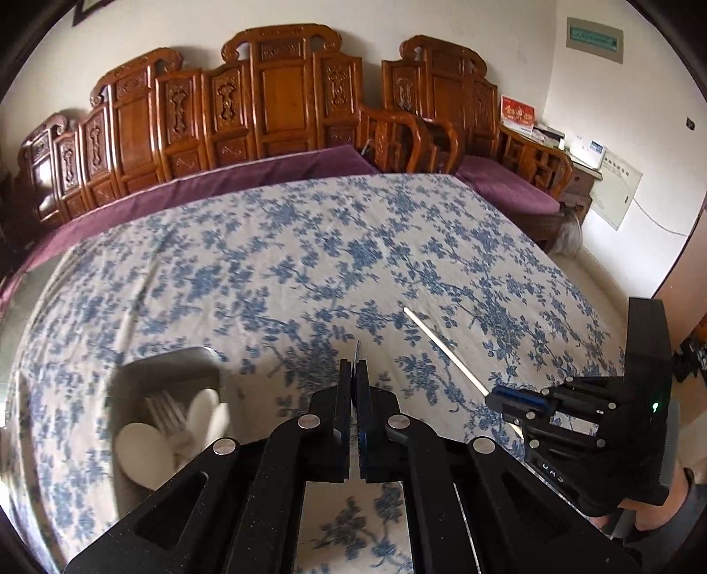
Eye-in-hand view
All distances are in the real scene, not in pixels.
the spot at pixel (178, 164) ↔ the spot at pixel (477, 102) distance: 1.509 meters.
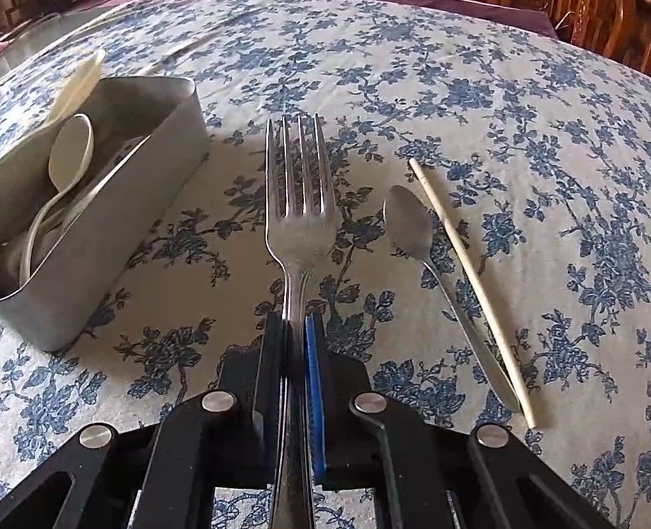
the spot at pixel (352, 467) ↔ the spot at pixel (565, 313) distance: 0.181 meters.
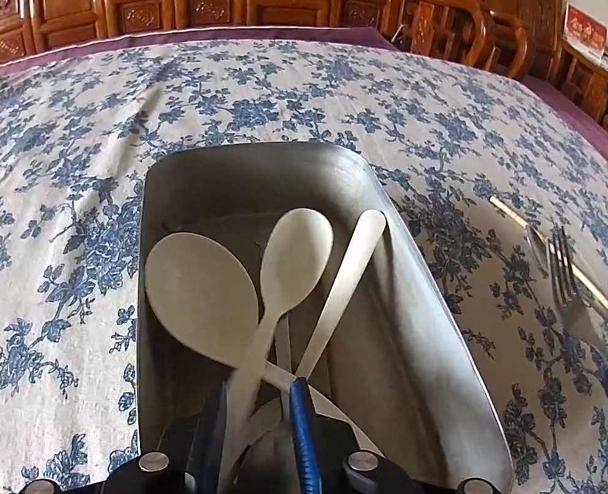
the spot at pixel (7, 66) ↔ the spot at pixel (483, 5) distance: 1.323 meters.
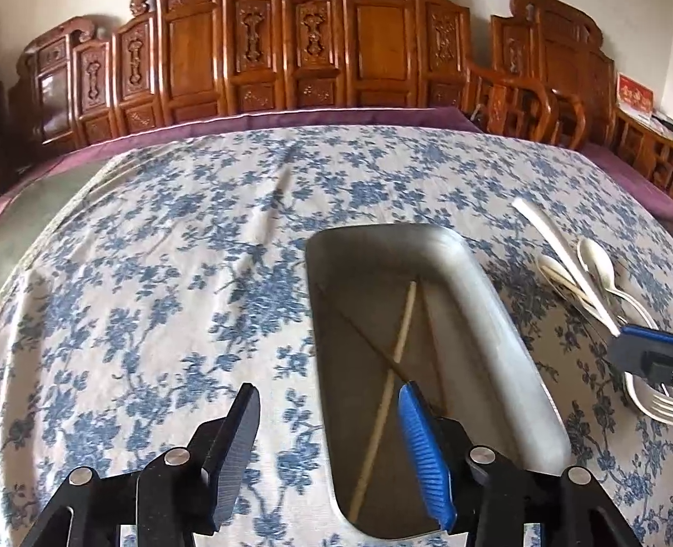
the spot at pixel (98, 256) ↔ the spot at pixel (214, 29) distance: 1.112 meters.
